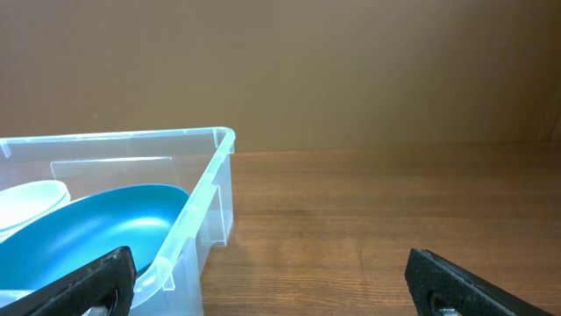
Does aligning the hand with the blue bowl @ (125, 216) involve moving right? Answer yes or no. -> No
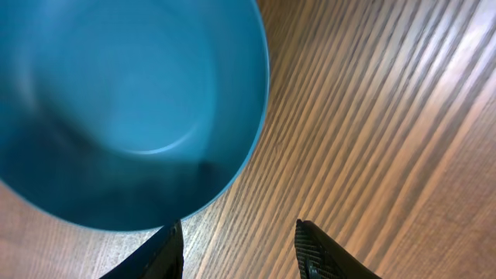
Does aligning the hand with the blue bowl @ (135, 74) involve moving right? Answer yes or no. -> No
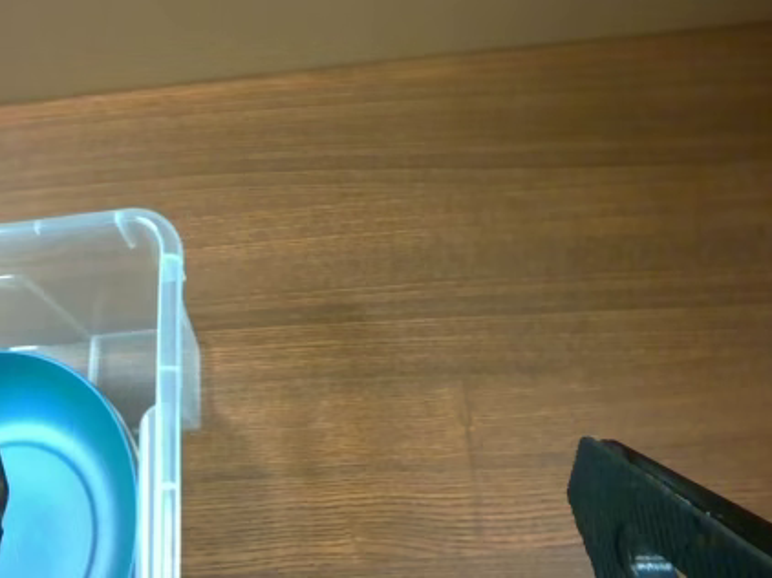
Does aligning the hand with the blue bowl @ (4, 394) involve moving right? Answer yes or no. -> No
